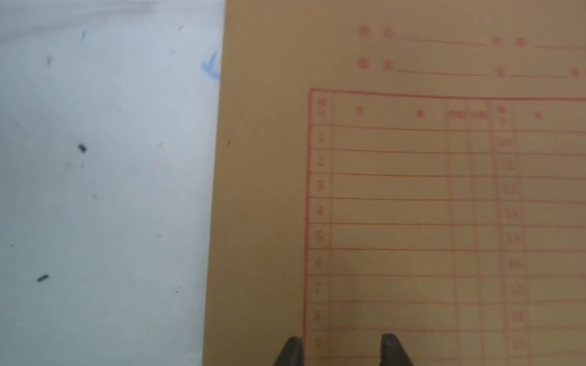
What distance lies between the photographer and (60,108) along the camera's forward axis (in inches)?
4.92

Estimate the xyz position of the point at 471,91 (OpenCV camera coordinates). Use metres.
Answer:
(0.077, -0.037, 0.111)

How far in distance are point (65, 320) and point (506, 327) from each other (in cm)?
16.8

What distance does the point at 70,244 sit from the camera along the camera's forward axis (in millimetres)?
117

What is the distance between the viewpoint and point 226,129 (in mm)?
119

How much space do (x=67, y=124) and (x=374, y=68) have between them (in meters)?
0.13

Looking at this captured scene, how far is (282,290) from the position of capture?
10.7 centimetres

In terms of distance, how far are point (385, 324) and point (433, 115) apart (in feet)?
0.27

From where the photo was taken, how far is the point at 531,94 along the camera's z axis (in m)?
0.11

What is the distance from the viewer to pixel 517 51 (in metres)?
0.11

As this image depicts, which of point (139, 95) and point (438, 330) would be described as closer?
point (438, 330)

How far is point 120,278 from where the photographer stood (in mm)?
114

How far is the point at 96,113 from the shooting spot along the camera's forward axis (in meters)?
0.12

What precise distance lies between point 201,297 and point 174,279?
1.2 centimetres

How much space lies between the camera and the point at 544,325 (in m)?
0.10

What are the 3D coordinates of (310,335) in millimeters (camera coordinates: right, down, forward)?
(7, 54, 104)

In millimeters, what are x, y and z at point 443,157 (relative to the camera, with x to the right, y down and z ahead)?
(63, -10, 109)

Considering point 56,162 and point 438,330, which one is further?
point 56,162

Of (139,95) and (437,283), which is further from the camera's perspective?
(139,95)

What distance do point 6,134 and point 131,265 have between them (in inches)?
2.70

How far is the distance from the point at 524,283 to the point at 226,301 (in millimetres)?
119
